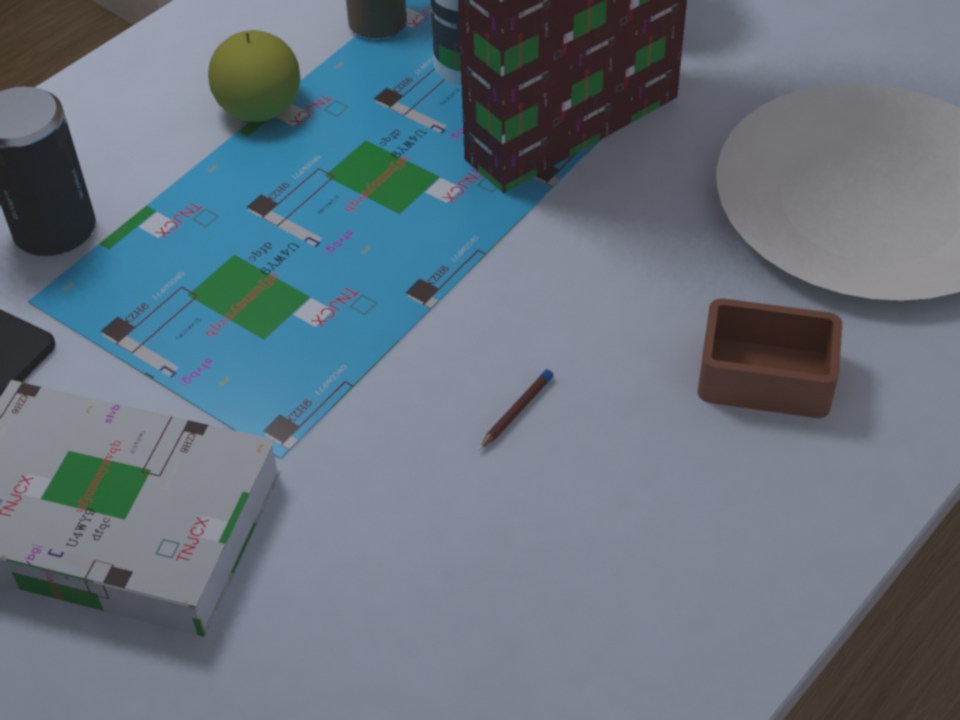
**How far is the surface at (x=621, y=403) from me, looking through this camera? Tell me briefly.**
I'd estimate 108.0 centimeters.

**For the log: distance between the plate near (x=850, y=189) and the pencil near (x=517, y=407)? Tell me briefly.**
Estimated: 34.7 centimeters.

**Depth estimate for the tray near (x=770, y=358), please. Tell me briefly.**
I'd estimate 110.0 centimeters.

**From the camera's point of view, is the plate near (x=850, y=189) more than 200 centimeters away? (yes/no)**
no

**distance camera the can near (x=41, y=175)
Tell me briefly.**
Around 112.1 centimeters.

